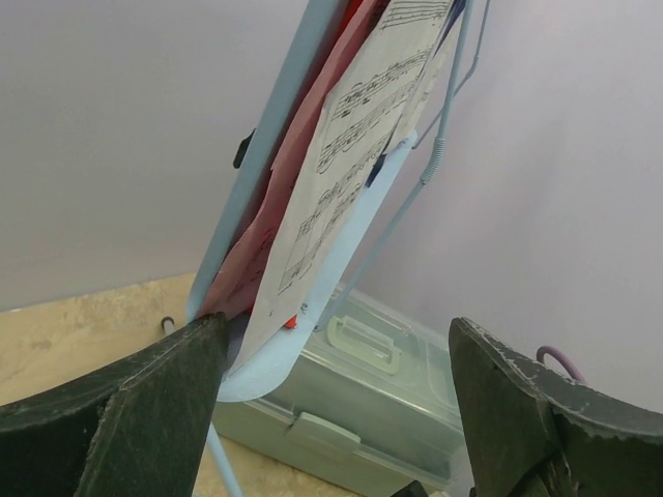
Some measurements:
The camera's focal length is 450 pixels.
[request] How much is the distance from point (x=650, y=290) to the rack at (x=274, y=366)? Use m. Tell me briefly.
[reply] Point (x=650, y=290) and the rack at (x=274, y=366) are 0.617 meters apart.
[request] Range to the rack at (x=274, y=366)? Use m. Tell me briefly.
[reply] The rack at (x=274, y=366) lies at roughly 0.180 meters from the camera.
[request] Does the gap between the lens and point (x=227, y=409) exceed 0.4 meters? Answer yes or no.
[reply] yes
